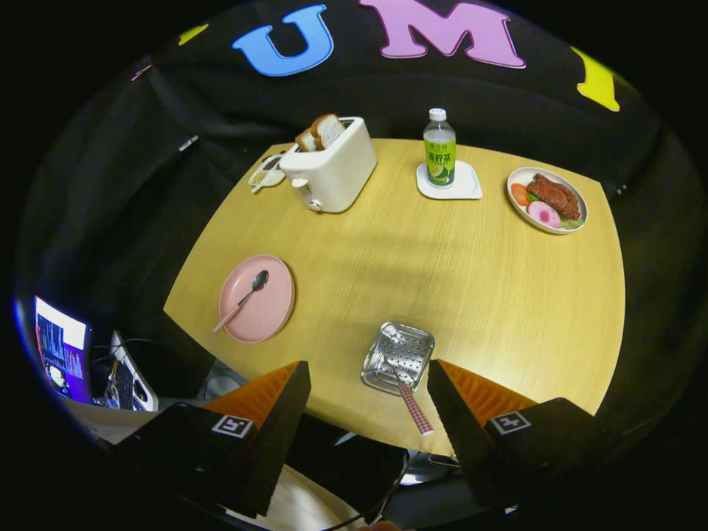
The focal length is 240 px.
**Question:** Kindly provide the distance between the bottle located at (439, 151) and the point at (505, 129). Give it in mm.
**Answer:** Approx. 325 millimetres.

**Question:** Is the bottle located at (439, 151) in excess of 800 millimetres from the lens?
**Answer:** No.

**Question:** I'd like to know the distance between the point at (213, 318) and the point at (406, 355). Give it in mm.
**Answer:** Approx. 448 millimetres.

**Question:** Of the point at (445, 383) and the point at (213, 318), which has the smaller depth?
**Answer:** The point at (445, 383).

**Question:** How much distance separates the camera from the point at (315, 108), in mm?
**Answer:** Approx. 630 millimetres.

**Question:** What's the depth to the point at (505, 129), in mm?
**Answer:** Approx. 459 millimetres.

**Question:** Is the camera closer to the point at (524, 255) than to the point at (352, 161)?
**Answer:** Yes.

